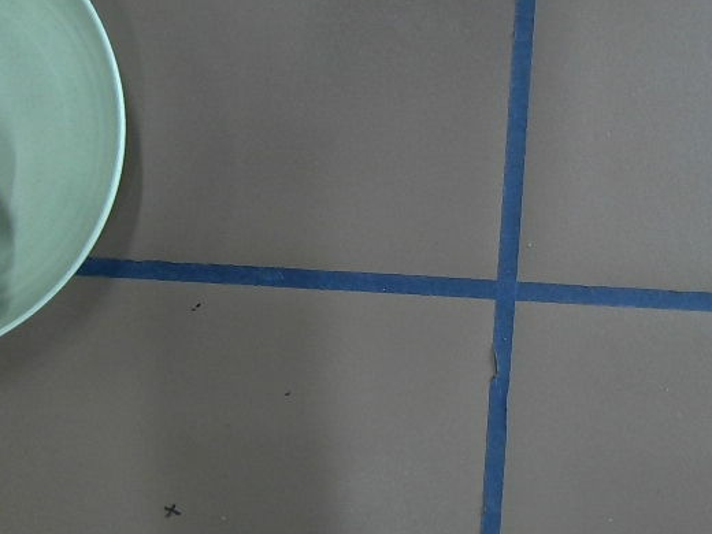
How far off is point (522, 251) from whoever took this picture? Answer in centimeters. Round it.
The depth is 33 centimeters.
Estimate how far from the lens point (497, 154) is. Answer in centimeters. Round it.
It's about 32 centimeters away.
So how far away from us is point (118, 188) in this picture? Answer in centimeters. Round it.
Its depth is about 33 centimeters.
Depth estimate for point (143, 397), please. Answer in centimeters. Round it.
That's 34 centimeters.
What distance separates point (203, 243) from the camera? Answer in centimeters. Round it.
Around 33 centimeters.
How far does the camera sit from point (370, 526)? Answer in centimeters. Round it.
33 centimeters from the camera.
